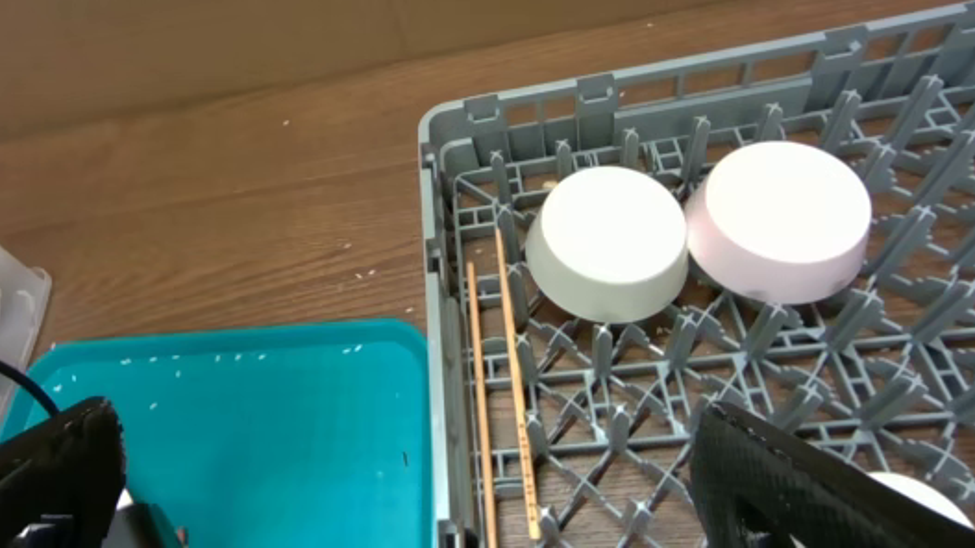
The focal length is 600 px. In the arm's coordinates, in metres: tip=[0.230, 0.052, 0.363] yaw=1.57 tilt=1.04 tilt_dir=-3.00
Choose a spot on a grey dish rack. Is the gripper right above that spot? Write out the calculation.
Grey dish rack: at (868, 365)
Going straight down, the gripper lands: below the picture
Error right in the picture ~ 0.231 m
Error up in the picture ~ 0.115 m
Picture right, in the arm's axes = (cos(yaw), sin(yaw)) = (cos(1.57), sin(1.57)) = (0.001, 1.000)
Picture up, in the arm's axes = (-sin(yaw), cos(yaw)) = (-1.000, 0.001)
Move = error right * picture right + error up * picture up = 0.231 * (0.001, 1.000) + 0.115 * (-1.000, 0.001) = (-0.115, 0.231) m
Goal = tip + move = (0.230, 0.052) + (-0.115, 0.231) = (0.115, 0.283) m
Length of the move = sqrt((-0.115)**2 + 0.231**2) = 0.258 m
Lined up (within 0.02 m)? 0.258 >= 0.02, so no
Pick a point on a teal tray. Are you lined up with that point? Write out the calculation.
Teal tray: at (272, 415)
Going straight down, the gripper lands: below the picture
Error right in the picture ~ -0.209 m
Error up in the picture ~ 0.115 m
Picture right, in the arm's axes = (cos(yaw), sin(yaw)) = (cos(1.57), sin(1.57)) = (0.001, 1.000)
Picture up, in the arm's axes = (-sin(yaw), cos(yaw)) = (-1.000, 0.001)
Move = error right * picture right + error up * picture up = -0.209 * (0.001, 1.000) + 0.115 * (-1.000, 0.001) = (-0.115, -0.209) m
Goal = tip + move = (0.230, 0.052) + (-0.115, -0.209) = (0.115, -0.157) m
Length of the move = sqrt((-0.115)**2 + (-0.209)**2) = 0.239 m
Lined up (within 0.02 m)? 0.239 >= 0.02, so no
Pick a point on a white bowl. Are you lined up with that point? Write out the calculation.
White bowl: at (605, 241)
Going straight down, the gripper lands: below the picture
Error right in the picture ~ 0.071 m
Error up in the picture ~ 0.190 m
Picture right, in the arm's axes = (cos(yaw), sin(yaw)) = (cos(1.57), sin(1.57)) = (0.001, 1.000)
Picture up, in the arm's axes = (-sin(yaw), cos(yaw)) = (-1.000, 0.001)
Move = error right * picture right + error up * picture up = 0.071 * (0.001, 1.000) + 0.190 * (-1.000, 0.001) = (-0.190, 0.071) m
Goal = tip + move = (0.230, 0.052) + (-0.190, 0.071) = (0.040, 0.123) m
Length of the move = sqrt((-0.190)**2 + 0.071**2) = 0.203 m
Lined up (within 0.02 m)? 0.203 >= 0.02, so no
